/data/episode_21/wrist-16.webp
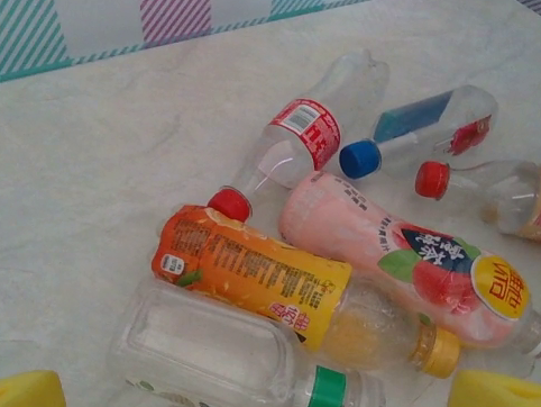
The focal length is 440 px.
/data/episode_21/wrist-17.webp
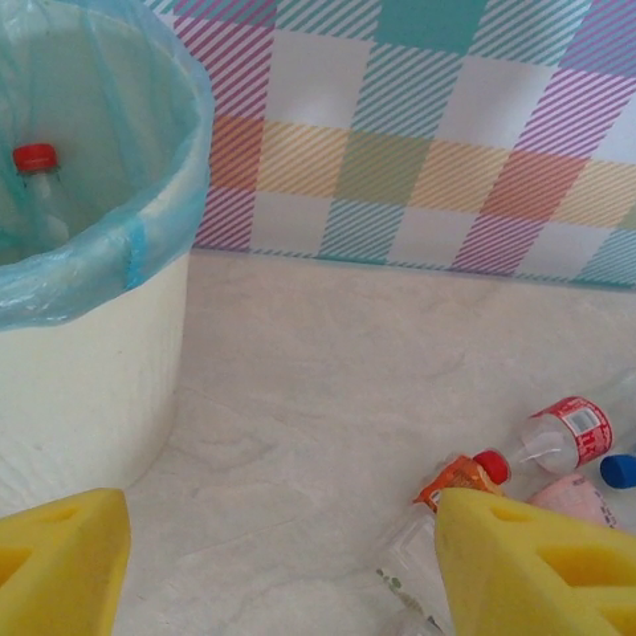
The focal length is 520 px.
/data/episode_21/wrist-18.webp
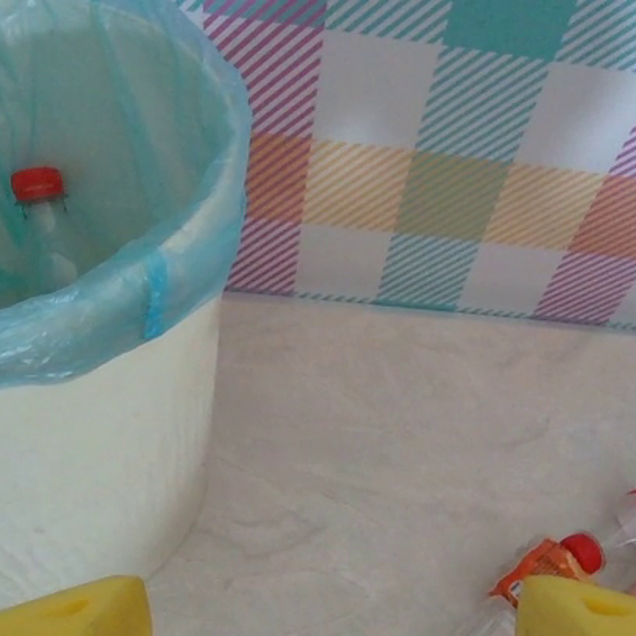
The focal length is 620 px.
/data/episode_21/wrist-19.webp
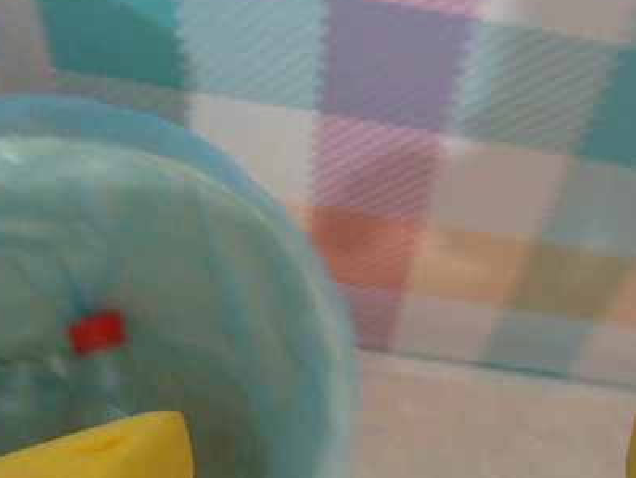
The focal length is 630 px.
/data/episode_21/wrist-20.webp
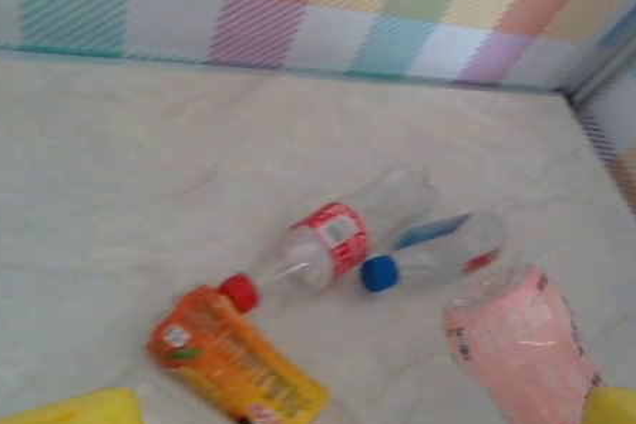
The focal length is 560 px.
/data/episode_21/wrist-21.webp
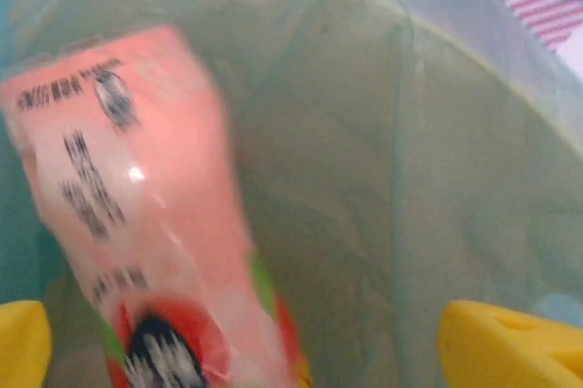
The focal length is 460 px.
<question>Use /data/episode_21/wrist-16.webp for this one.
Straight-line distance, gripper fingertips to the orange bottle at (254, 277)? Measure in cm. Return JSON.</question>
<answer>{"estimate_cm": 18.2}</answer>
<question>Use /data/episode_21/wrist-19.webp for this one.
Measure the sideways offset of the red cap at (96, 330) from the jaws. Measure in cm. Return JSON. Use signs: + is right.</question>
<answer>{"right_cm": -18.0}</answer>
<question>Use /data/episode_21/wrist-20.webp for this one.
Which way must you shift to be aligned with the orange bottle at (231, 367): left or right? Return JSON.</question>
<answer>{"estimate": "left"}</answer>
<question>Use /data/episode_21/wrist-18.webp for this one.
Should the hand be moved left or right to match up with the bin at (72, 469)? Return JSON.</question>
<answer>{"estimate": "left"}</answer>
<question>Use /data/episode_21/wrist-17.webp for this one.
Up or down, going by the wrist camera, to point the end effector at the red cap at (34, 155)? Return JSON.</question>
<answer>{"estimate": "up"}</answer>
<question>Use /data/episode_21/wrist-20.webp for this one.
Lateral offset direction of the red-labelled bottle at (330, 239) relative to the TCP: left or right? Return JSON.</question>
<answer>{"estimate": "left"}</answer>
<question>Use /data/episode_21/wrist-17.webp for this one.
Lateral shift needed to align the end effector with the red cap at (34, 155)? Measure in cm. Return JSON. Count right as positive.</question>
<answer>{"right_cm": -18.0}</answer>
